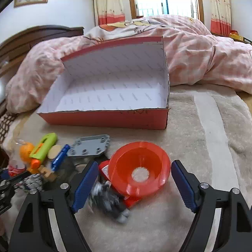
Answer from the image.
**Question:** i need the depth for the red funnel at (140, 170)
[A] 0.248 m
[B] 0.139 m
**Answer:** B

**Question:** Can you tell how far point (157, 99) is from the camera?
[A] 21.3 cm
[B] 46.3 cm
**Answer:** A

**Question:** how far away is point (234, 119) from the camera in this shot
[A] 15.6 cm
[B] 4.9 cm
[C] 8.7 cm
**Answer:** A

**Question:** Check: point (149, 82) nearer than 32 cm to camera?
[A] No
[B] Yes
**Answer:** B

